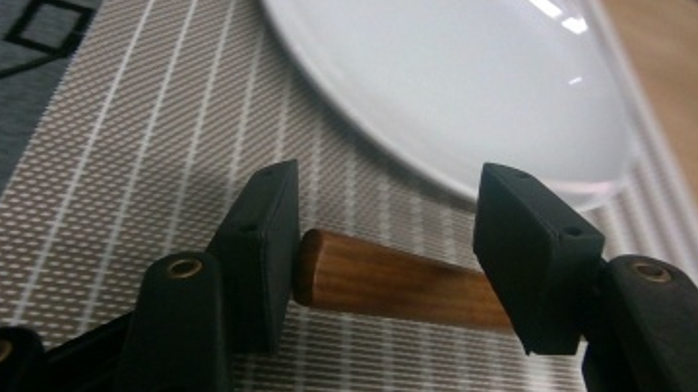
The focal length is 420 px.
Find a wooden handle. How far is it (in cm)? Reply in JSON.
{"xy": [357, 276], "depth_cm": 9.2}
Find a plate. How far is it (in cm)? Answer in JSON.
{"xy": [441, 43], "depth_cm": 20.4}
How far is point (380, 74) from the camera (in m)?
0.174
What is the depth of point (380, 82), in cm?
17.1
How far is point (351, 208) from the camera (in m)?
0.139
